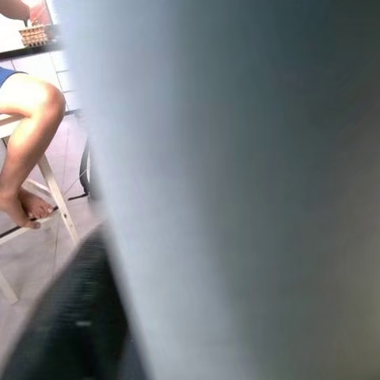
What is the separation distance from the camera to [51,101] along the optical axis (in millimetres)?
940

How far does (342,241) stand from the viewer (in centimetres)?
5.7

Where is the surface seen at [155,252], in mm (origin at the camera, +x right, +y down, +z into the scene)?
(-7, 12, 61)

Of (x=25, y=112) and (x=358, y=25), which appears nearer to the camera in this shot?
(x=358, y=25)

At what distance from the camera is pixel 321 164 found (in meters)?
0.052

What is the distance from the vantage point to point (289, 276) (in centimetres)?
5.9

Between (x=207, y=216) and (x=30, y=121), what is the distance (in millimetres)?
1020

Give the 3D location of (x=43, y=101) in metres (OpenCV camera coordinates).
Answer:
(-0.433, -0.260, 0.929)

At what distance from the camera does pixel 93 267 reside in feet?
0.215

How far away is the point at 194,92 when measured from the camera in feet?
0.163

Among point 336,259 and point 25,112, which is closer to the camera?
point 336,259

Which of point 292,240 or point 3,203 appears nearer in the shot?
point 292,240

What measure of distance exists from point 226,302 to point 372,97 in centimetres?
4.3

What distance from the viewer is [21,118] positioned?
0.965 m

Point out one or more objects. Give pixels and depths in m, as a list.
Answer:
- leg (263, 190): 0.054 m
- person (18, 102): 0.925 m

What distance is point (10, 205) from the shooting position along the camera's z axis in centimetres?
103.0

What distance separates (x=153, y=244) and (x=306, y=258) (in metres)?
0.028

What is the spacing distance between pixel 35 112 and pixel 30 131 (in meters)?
0.058
